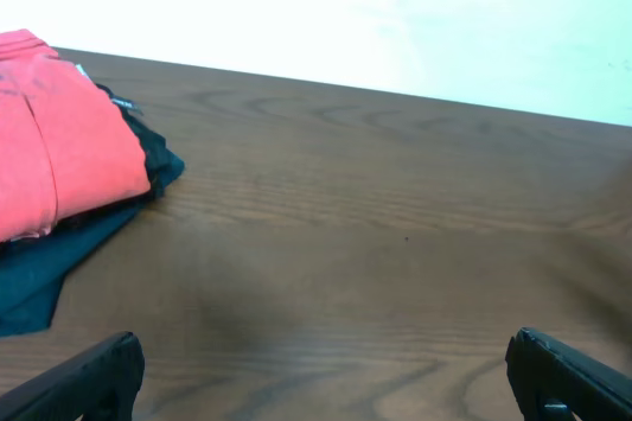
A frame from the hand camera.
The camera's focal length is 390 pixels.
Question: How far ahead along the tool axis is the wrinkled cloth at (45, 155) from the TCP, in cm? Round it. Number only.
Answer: 20

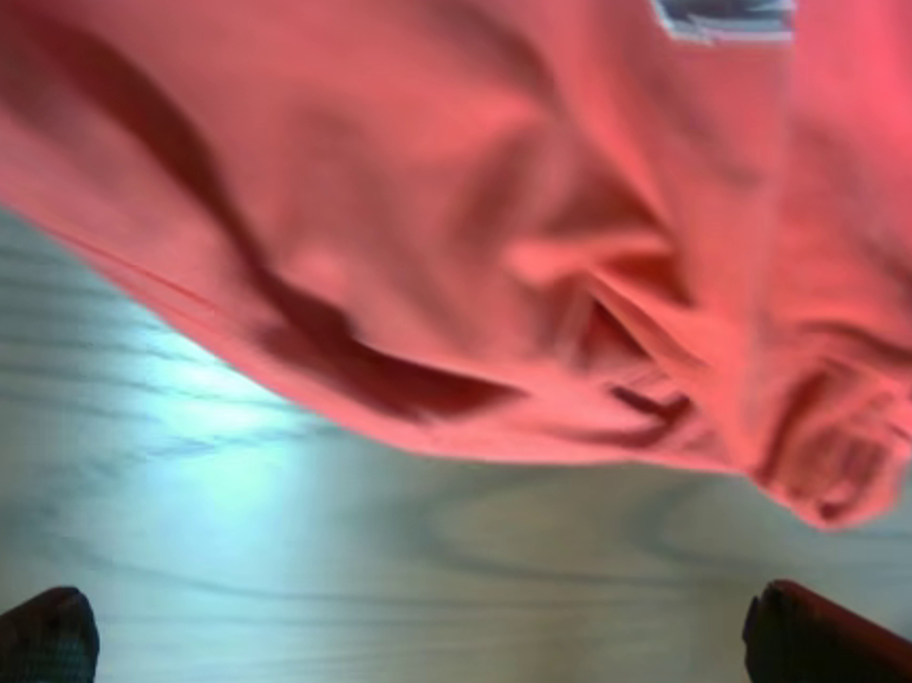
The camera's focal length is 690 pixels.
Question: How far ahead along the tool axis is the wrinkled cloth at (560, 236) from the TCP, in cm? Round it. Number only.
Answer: 11

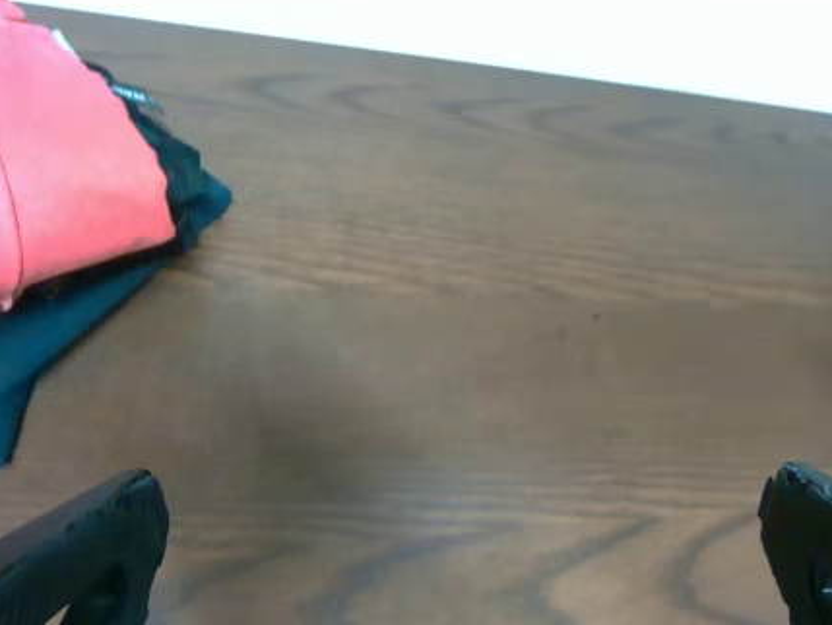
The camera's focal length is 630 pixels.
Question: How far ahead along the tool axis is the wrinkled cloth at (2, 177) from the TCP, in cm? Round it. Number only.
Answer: 21

